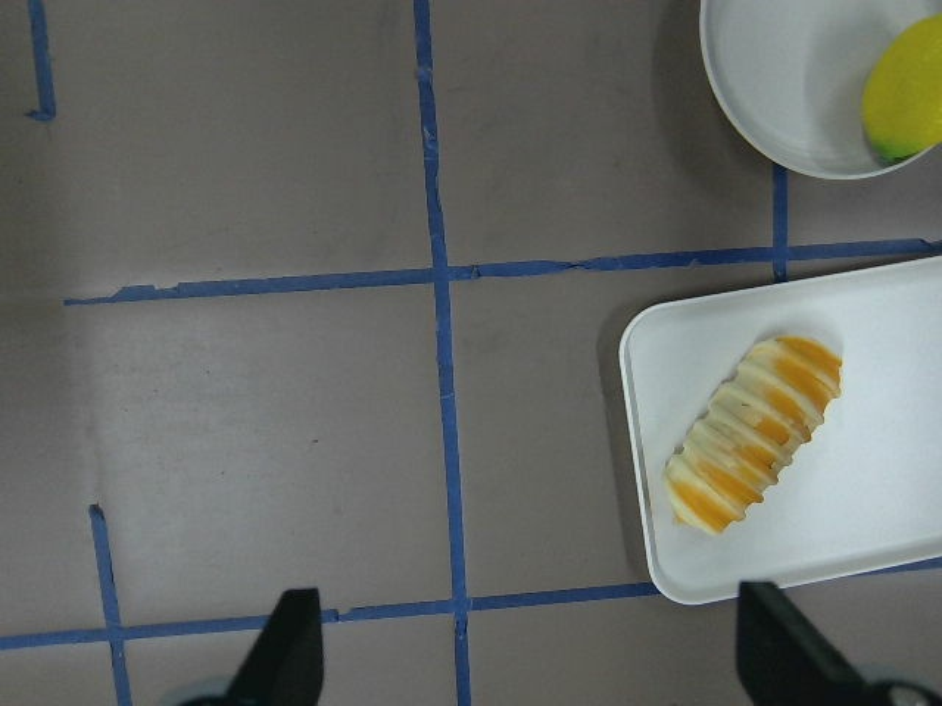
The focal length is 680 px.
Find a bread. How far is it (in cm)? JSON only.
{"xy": [763, 412], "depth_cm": 44.4}
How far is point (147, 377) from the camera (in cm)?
46.0
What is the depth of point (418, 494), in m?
0.481
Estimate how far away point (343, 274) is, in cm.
46.0
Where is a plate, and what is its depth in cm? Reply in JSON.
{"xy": [855, 503], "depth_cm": 50.0}
